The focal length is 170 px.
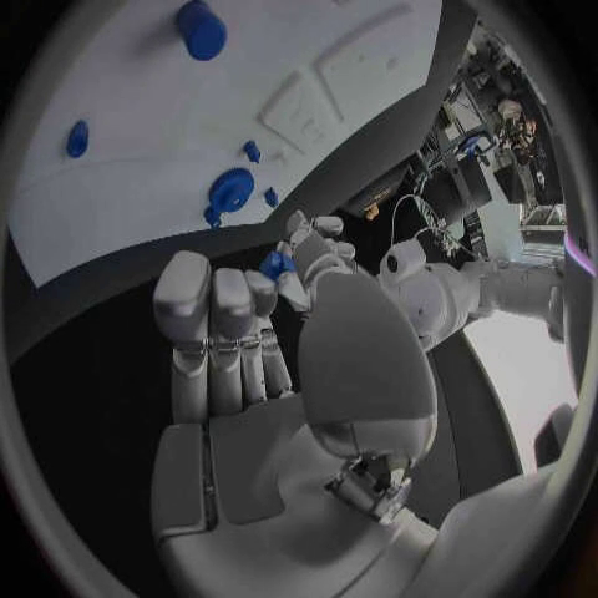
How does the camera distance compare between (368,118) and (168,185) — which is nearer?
(168,185)

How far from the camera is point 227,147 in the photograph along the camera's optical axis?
13.1cm

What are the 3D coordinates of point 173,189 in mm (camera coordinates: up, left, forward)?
(87, 121, 129)

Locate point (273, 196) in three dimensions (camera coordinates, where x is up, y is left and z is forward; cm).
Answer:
(13.0, 3.4, 24.8)

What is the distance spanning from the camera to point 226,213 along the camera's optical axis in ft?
0.777

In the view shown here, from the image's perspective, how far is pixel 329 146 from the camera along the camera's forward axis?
0.724 feet

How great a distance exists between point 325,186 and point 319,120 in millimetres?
247

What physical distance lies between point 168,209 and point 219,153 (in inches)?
3.00

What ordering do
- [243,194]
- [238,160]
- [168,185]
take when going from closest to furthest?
[168,185], [238,160], [243,194]

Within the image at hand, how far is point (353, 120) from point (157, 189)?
0.254 m

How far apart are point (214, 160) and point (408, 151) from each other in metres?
0.615

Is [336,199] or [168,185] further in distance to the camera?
[336,199]

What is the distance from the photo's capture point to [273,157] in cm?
18.6

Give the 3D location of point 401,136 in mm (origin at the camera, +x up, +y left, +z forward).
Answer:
(333, -275, 303)

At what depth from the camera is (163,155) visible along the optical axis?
0.299 feet

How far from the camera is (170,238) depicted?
194mm

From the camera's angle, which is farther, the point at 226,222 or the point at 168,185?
the point at 226,222

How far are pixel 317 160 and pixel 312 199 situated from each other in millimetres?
186

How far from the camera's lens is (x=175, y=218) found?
0.164 m

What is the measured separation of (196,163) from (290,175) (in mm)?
162

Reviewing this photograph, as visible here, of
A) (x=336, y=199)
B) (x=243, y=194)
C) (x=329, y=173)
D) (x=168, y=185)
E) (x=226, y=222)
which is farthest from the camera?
(x=336, y=199)

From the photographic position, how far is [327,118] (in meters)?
0.158

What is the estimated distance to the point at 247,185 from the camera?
183 mm
